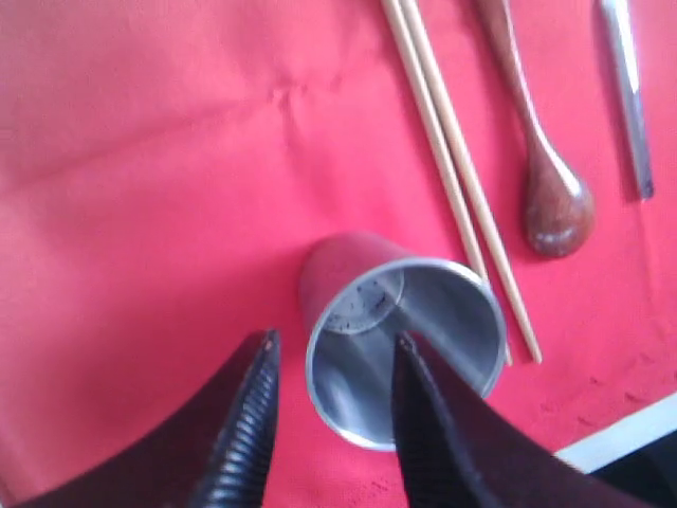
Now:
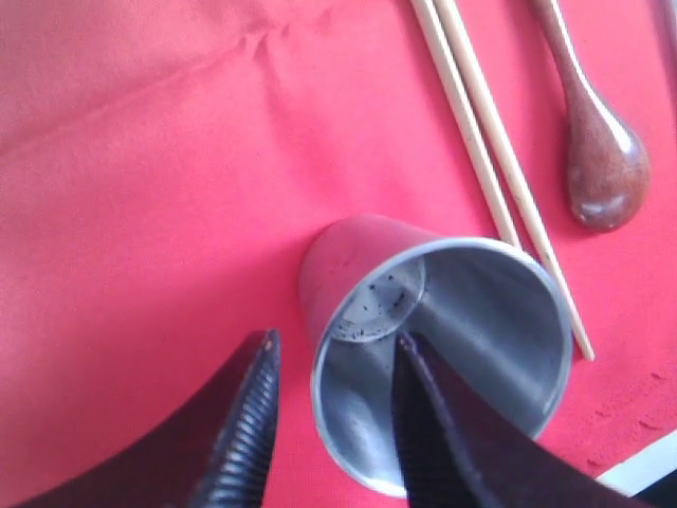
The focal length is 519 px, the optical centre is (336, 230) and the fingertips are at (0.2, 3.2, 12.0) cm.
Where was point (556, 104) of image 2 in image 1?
[519, 155]
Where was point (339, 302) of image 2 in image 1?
[331, 300]
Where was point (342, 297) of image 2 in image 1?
[333, 297]
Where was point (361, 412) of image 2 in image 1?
[341, 385]
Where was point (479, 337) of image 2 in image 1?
[441, 335]
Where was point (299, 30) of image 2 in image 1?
[316, 89]
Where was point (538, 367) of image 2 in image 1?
[483, 361]
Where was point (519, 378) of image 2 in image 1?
[468, 367]
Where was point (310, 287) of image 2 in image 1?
[308, 286]
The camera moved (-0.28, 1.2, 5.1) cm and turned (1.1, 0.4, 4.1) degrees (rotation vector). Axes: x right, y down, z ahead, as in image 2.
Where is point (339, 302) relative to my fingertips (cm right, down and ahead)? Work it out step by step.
In image 1: (331, 300)
Lens distortion: small
With the camera's turn undone = (331, 300) rotated by (-1.1, -0.4, -4.1) degrees = (333, 310)
Disparity in y = 310 - 302 = 8 px, too small to triangulate
Depth by eye ≈ 13.5 cm
Right of the camera = (x - centre x) · depth / focal length = (339 - 336) · 13.5 / 519 = 0.1 cm
Down from the camera = (y - centre y) · depth / focal length = (302 - 230) · 13.5 / 519 = 1.9 cm
From the fingertips = (right, down, depth) - fingertips = (0.1, 1.9, 13.5) - (0.2, 3.2, 12.0) = (-0.1, -1.3, 1.5) cm
If I closed now, would that point be between the fingertips? no
